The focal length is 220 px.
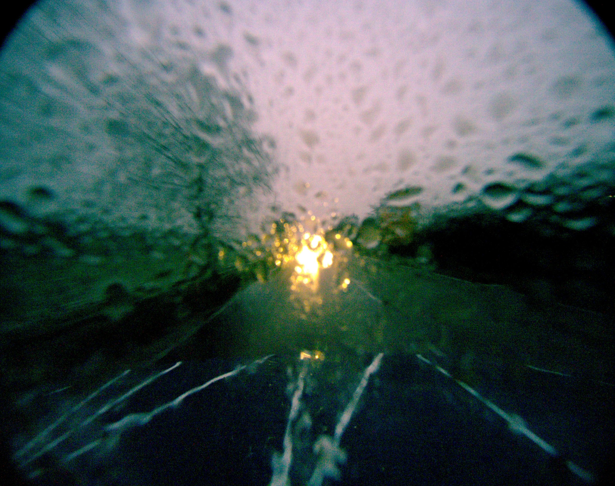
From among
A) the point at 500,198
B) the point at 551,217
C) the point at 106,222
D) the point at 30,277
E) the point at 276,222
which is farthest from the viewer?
the point at 276,222

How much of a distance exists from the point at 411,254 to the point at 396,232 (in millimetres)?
5011

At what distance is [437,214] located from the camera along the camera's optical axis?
67.5 feet

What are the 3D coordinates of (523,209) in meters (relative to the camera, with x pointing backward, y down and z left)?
(-11.02, -1.84, -10.93)

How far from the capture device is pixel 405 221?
71.9 feet

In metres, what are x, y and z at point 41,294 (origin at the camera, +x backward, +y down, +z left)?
(-16.37, 3.68, 20.27)

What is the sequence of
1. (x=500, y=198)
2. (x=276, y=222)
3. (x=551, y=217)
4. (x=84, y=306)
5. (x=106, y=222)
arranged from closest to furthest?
(x=106, y=222)
(x=551, y=217)
(x=84, y=306)
(x=500, y=198)
(x=276, y=222)

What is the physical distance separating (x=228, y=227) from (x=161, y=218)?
7.81m

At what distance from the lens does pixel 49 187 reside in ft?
15.5

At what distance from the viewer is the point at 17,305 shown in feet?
43.0

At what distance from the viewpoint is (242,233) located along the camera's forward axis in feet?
57.6

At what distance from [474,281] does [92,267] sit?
56.7 metres

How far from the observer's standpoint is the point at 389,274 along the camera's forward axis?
10.7 metres

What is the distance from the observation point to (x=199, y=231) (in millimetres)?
11981

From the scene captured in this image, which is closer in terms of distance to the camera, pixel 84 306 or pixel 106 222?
pixel 106 222

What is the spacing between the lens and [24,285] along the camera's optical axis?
68.4 feet

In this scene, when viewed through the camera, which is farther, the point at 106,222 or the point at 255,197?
the point at 255,197

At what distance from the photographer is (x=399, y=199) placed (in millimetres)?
36883

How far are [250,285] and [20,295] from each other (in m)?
20.3

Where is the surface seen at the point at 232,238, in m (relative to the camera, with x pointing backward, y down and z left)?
(-16.50, -0.56, 5.86)

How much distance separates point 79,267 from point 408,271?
56931mm

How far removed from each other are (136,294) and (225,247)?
26.8ft

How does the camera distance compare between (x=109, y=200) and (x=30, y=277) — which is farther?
(x=30, y=277)
